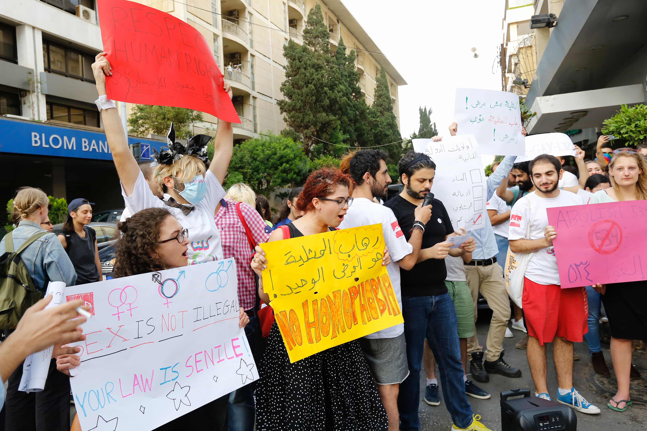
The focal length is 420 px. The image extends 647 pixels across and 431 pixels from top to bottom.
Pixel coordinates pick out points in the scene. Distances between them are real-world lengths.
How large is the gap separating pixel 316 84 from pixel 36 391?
3072 centimetres

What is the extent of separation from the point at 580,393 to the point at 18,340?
4414mm

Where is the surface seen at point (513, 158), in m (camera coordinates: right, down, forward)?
(1.98, -0.59, 4.38)

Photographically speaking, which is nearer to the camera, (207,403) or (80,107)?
(207,403)

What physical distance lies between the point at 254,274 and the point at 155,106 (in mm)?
19597

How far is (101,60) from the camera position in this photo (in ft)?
7.37

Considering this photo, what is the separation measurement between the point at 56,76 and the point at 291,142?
12.8m

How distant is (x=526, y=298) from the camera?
3.65 metres

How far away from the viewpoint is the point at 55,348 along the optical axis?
1.70 meters

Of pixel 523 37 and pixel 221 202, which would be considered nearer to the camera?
pixel 221 202

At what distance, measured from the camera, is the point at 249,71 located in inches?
1252

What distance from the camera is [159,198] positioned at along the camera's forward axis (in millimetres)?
2615

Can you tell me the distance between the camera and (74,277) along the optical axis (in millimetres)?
3225

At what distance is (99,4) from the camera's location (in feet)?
7.61

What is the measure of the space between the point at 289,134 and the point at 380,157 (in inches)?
1107

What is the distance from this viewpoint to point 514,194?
575cm

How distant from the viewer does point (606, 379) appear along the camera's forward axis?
13.7ft

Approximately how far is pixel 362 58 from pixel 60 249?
5765 centimetres

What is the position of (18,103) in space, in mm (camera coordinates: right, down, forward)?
(-11771, -4317, 16250)

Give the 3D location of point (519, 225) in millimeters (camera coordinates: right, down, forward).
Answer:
(1712, 86, 3666)

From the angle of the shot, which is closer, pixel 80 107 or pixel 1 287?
pixel 1 287

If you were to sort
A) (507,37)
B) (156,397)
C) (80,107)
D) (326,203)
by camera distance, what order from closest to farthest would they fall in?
(156,397)
(326,203)
(80,107)
(507,37)

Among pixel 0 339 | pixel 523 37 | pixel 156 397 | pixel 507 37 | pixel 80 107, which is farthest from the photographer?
pixel 507 37
